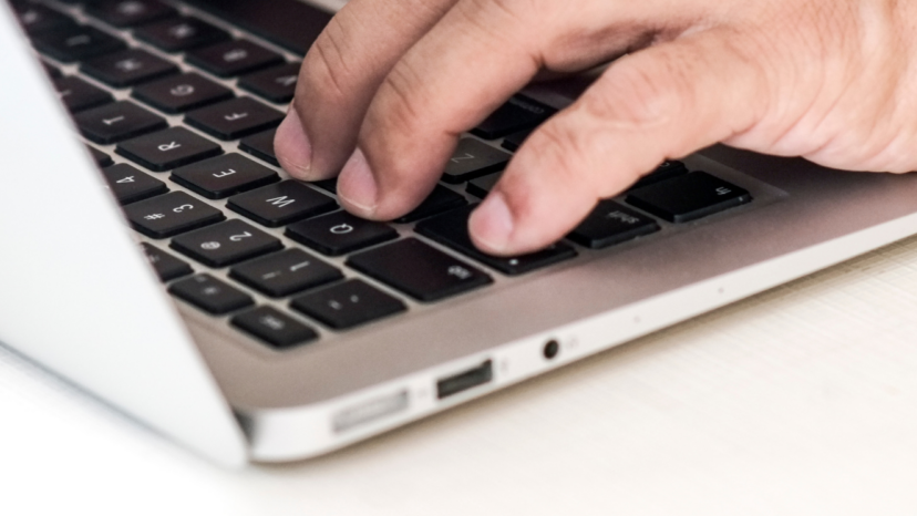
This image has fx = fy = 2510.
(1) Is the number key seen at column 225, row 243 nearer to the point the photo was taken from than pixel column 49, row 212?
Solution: no
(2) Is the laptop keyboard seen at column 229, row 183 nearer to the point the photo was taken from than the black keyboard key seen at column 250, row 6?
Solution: yes
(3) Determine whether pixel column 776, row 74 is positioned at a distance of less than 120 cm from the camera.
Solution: yes
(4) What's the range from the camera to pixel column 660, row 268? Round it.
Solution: 51 cm
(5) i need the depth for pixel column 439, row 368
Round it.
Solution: 47 cm
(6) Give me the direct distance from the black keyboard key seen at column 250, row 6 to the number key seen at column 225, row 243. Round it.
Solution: 15 cm
